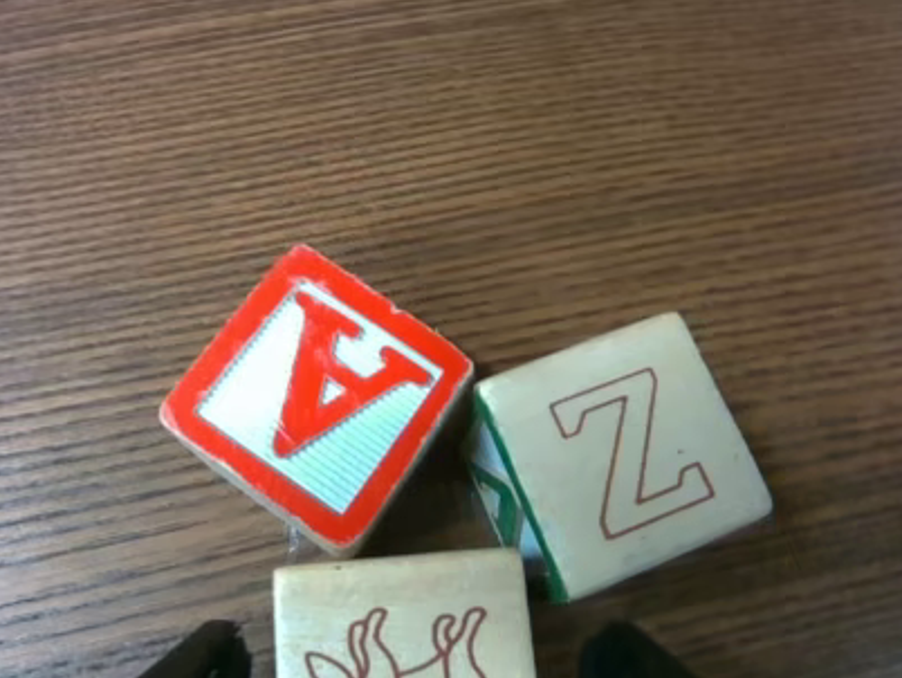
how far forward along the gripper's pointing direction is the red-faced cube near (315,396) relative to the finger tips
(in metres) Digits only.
0.012
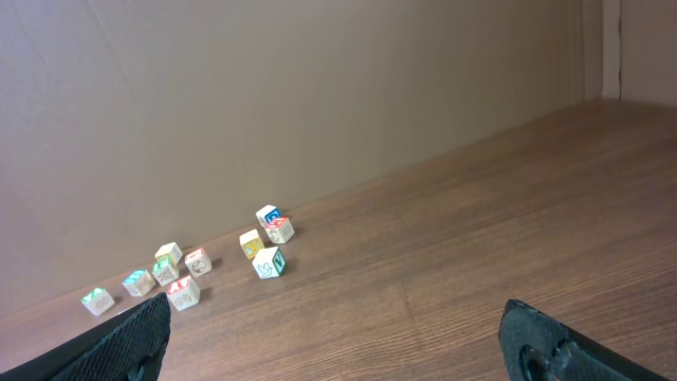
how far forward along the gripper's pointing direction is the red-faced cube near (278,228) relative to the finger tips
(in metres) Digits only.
0.386
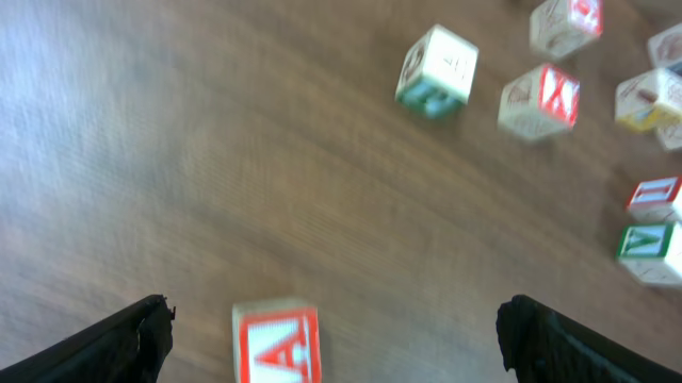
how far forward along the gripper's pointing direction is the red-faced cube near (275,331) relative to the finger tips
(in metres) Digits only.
0.021
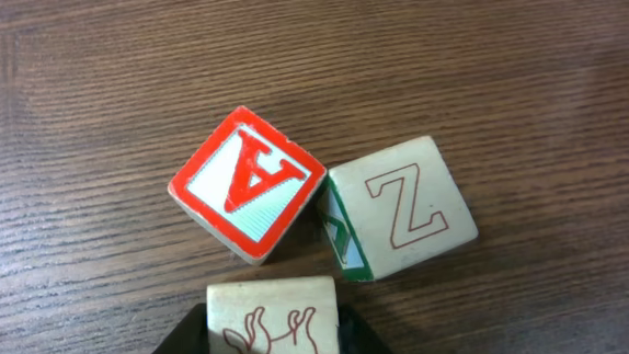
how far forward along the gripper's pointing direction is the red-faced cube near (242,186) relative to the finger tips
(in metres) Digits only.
0.010
